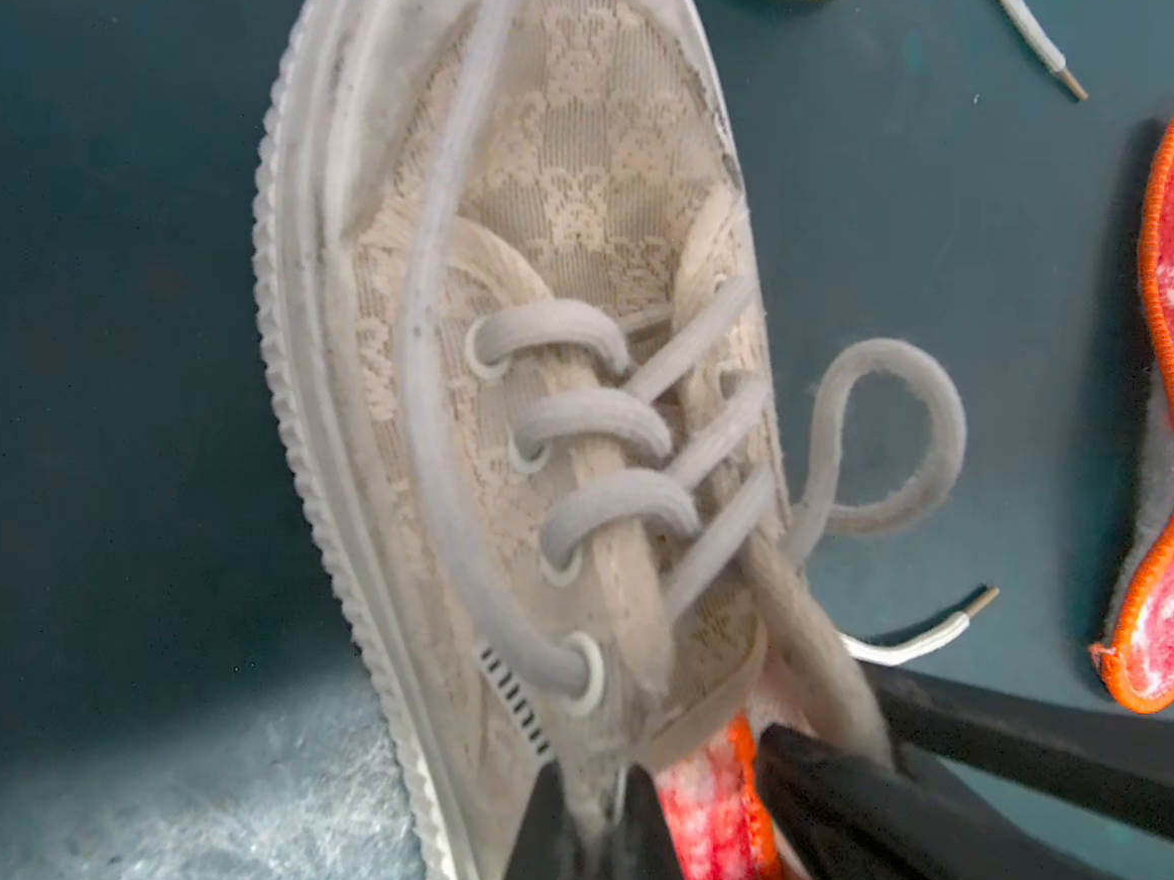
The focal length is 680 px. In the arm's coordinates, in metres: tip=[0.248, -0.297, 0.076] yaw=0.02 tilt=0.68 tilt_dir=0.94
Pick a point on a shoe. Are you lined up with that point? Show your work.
Shoe: pixel (552, 262)
Spot straight below the gripper: (467, 688)
Gap right in the image ≈ 0.001 m
Gap up in the image ≈ 0.078 m
Image right, in the arm's axes = (cos(yaw), sin(yaw)) = (cos(0.02), sin(0.02)) = (1.000, 0.020)
Image up, in the arm's axes = (-sin(yaw), cos(yaw)) = (-0.020, 1.000)
Move = gap right · image right + gap up · image up = 0.001 · (1.000, 0.020) + 0.078 · (-0.020, 1.000) = (-0.001, 0.078) m
Target = tip + move = (0.248, -0.297) + (-0.001, 0.078) = (0.247, -0.219) m
Length of the move = √((-0.001)² + 0.078²) = 0.078 m
Lined up (within 0.02 m)? 0.078 ≥ 0.02, so no
